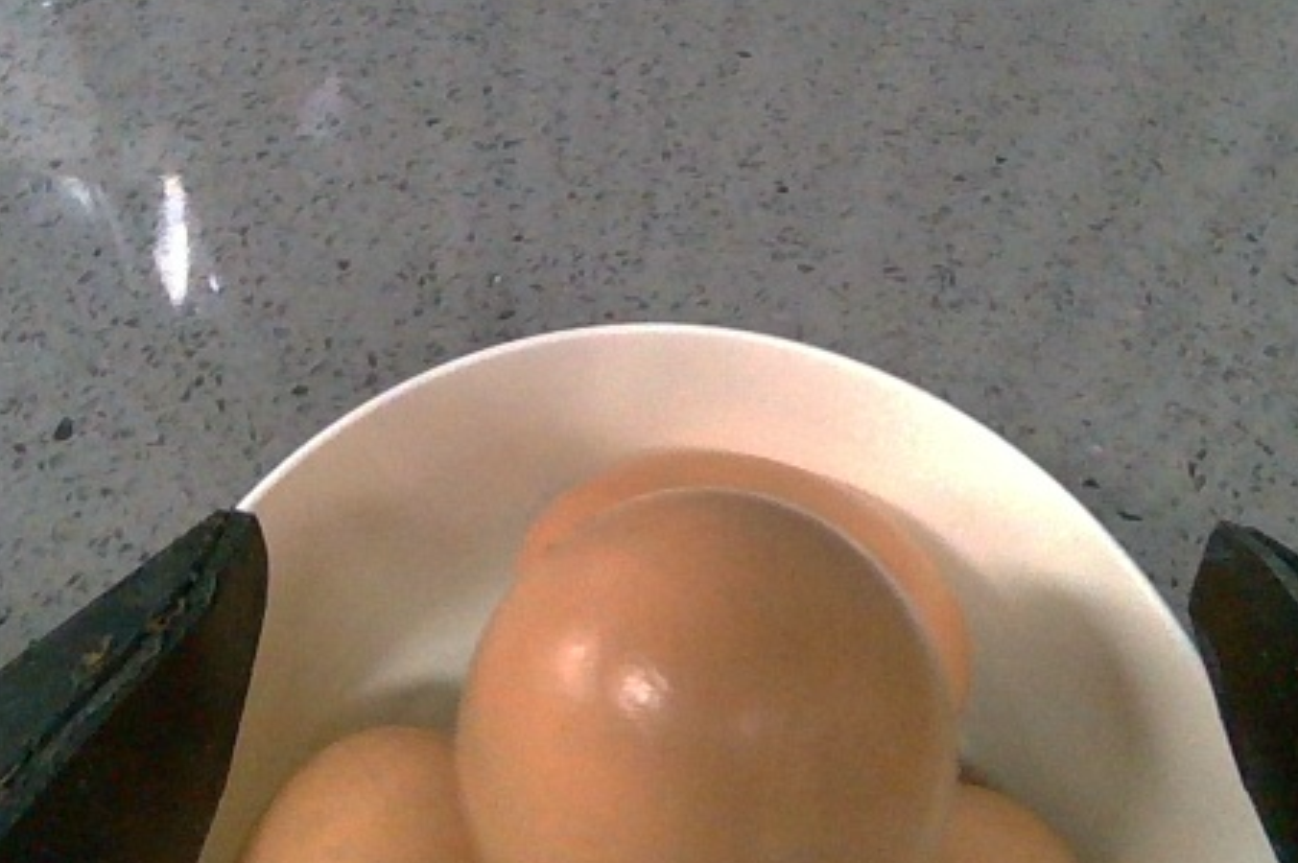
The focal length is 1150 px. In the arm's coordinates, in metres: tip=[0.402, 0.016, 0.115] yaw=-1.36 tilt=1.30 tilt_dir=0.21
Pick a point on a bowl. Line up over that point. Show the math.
Bowl: pixel (398, 513)
Going straight down, the gripper lands at: (710, 556)
Error right in the image ≈ -0.034 m
Error up in the image ≈ 0.024 m
Image right, in the arm's axes = (cos(yaw), sin(yaw)) = (cos(-1.36), sin(-1.36)) = (0.209, -0.978)
Image up, in the arm's axes = (-sin(yaw), cos(yaw)) = (0.978, 0.209)
Move = error right · image right + error up · image up = -0.034 · (0.209, -0.978) + 0.024 · (0.978, 0.209) = (0.016, 0.038) m
Goal = tip + move = (0.402, 0.016) + (0.016, 0.038) = (0.418, 0.054) m
Distance to move = √(0.016² + 0.038²) = 0.041 m
Already lined up (within 0.02 m)? 0.041 ≥ 0.02, so no
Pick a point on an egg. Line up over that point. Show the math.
Egg: pixel (712, 723)
Going straight down, the gripper lands at: (710, 556)
Error right in the image ≈ -0.002 m
Error up in the image ≈ -0.018 m
Image right, in the arm's axes = (cos(yaw), sin(yaw)) = (cos(-1.36), sin(-1.36)) = (0.209, -0.978)
Image up, in the arm's axes = (-sin(yaw), cos(yaw)) = (0.978, 0.209)
Move = error right · image right + error up · image up = -0.002 · (0.209, -0.978) + (-0.018) · (0.978, 0.209) = (-0.018, -0.002) m
Goal = tip + move = (0.402, 0.016) + (-0.018, -0.002) = (0.384, 0.014) m
Distance to move = √((-0.018)² + (-0.002)²) = 0.018 m
Already lined up (within 0.02 m)? 0.018 < 0.02, so yes
